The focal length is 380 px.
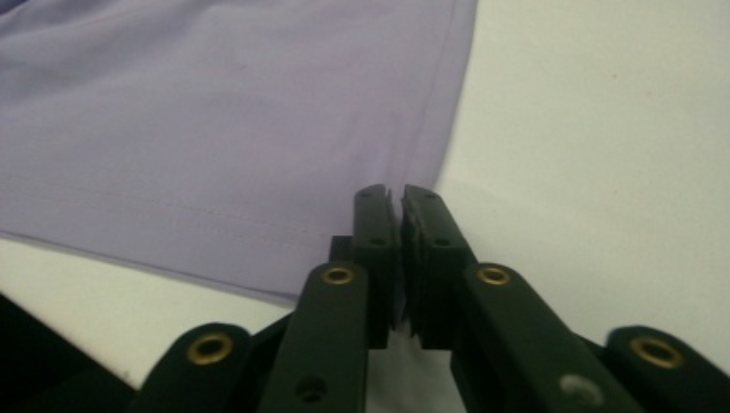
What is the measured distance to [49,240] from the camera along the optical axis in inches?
4.76

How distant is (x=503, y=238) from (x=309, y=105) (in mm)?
86

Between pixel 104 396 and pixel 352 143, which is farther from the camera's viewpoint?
pixel 352 143

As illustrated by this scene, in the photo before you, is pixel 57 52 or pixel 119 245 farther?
pixel 57 52

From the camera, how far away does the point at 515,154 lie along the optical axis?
0.134 m

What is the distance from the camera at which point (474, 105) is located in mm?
150

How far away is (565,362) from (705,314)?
0.083 m

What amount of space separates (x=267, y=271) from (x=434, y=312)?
0.045 meters

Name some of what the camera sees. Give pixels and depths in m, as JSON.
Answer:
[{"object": "shorts", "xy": [214, 112], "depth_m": 0.146}]

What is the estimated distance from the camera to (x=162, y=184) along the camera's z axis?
0.119 meters

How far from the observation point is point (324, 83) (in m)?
0.156

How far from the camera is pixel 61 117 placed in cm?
15.4

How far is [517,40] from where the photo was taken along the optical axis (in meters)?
0.175

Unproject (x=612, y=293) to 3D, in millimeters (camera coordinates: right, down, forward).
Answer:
(69, 24, 104)

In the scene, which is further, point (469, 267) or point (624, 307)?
point (624, 307)

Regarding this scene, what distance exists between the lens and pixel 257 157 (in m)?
0.125

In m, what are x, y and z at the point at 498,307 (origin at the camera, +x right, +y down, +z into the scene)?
(0.022, 0.016, 0.060)

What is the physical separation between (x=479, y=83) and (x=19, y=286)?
17.8 centimetres
